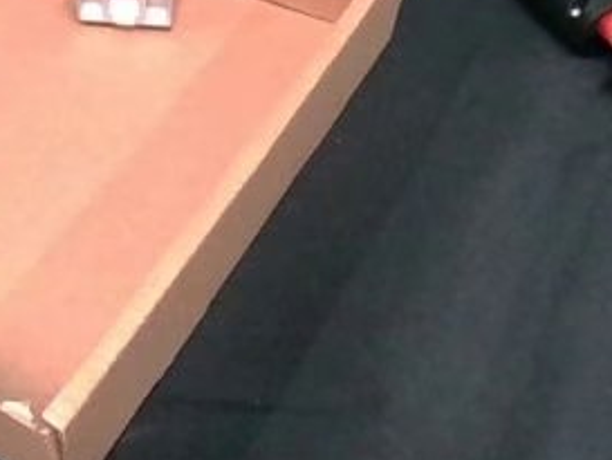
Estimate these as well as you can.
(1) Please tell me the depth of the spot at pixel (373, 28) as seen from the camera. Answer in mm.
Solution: 292 mm.
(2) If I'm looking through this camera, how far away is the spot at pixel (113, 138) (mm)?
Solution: 280 mm.
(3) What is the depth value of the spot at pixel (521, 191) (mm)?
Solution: 291 mm.
